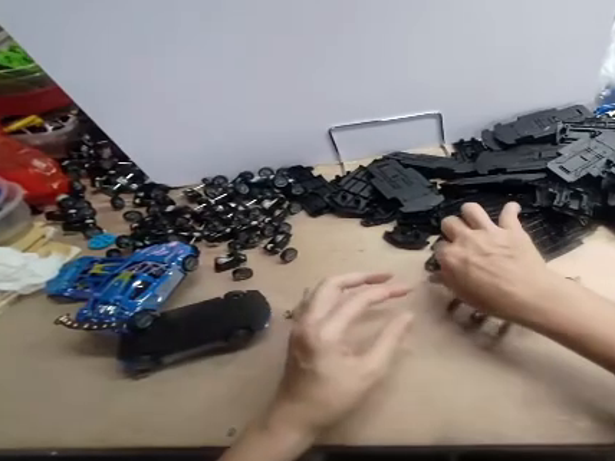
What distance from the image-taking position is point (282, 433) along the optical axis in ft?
1.002

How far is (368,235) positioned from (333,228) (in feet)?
0.156

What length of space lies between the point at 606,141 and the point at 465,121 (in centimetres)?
18.9

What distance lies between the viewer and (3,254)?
1.937ft

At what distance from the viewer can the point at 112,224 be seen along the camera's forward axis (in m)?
0.654

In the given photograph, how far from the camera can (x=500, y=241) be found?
324 mm

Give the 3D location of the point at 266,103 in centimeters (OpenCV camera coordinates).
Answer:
(-4.6, -22.7, 63.9)

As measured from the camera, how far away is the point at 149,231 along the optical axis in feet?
2.006

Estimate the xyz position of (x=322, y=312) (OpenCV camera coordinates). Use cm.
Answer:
(1.4, 7.8, 33.1)

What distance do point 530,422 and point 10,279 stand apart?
542mm

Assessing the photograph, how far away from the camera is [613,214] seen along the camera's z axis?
40.4 cm

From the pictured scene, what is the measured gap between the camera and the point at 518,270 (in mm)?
307

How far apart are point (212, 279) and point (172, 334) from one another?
0.333ft

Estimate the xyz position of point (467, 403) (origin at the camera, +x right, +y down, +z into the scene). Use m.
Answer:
(0.126, 0.183, 0.333)

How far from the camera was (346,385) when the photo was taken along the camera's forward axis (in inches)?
12.00

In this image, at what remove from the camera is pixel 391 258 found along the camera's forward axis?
0.473 meters
